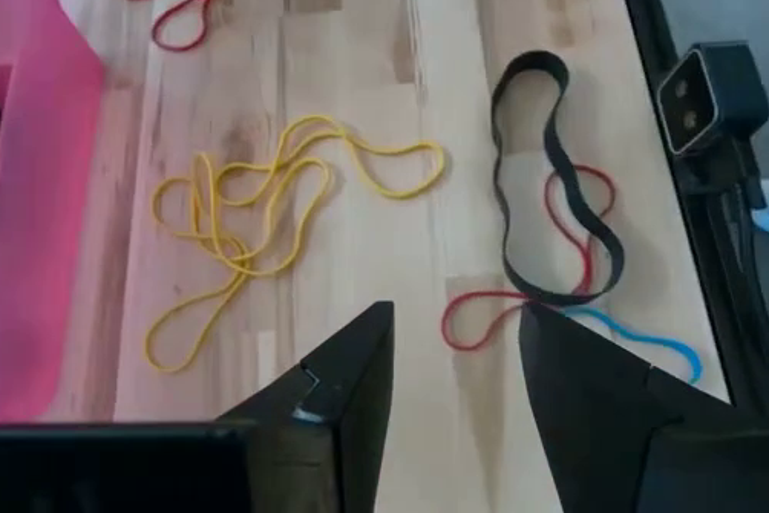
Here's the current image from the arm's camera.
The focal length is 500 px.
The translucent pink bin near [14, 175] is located 25.7 centimetres from the end effector's fingertips.
